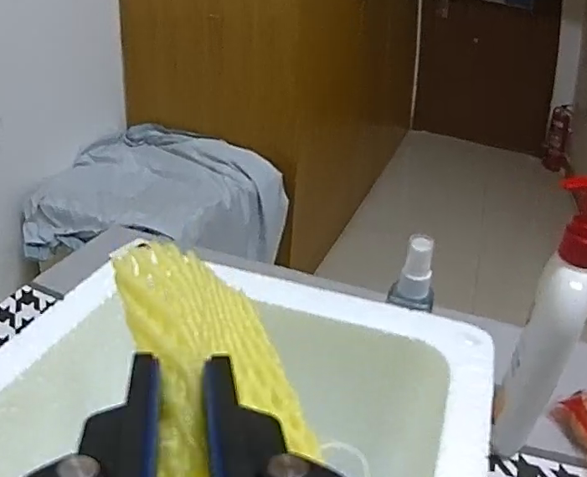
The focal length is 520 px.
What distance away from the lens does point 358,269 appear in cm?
201.3

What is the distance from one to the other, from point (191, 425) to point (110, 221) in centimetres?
110.7

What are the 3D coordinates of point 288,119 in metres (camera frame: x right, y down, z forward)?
(-0.008, -0.329, 1.405)

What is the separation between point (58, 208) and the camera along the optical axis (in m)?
1.177

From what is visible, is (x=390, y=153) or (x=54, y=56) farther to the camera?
(x=390, y=153)

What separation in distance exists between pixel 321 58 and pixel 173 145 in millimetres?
526

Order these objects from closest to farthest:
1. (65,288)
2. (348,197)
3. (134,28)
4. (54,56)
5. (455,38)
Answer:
(65,288)
(54,56)
(134,28)
(348,197)
(455,38)

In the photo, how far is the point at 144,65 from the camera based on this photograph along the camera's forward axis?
58.69 inches

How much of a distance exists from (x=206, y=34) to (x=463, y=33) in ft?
8.639

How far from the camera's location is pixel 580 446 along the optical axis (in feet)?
1.108

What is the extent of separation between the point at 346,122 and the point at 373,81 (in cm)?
44.4

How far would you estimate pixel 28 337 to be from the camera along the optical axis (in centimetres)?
17.5

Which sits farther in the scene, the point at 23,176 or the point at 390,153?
the point at 390,153

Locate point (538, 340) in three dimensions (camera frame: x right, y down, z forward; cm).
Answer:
(15.9, 6.2, 29.6)

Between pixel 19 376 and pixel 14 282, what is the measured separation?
1.307 metres

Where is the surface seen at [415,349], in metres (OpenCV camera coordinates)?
(0.049, 0.043, 0.196)

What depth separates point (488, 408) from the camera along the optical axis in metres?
0.162

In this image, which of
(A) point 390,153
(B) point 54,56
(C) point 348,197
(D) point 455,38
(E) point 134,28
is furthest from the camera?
(D) point 455,38

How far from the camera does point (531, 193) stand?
2.889 m

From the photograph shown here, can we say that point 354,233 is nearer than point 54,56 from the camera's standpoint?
No

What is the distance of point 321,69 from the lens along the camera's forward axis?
153.6cm

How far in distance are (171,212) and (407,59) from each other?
2497 millimetres

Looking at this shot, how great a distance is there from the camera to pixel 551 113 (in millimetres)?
3347
